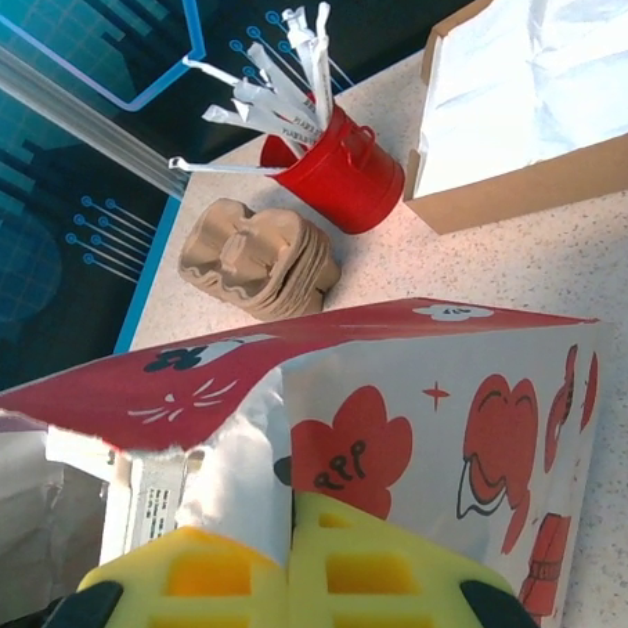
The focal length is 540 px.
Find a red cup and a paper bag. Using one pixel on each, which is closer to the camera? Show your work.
Red cup: pixel (345, 176), depth ≈ 50.6 cm
Paper bag: pixel (440, 417), depth ≈ 12.8 cm
Comparison: 12.8 < 50.6
Answer: paper bag
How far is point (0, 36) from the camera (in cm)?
79.9
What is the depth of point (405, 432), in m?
0.12
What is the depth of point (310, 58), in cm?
43.2
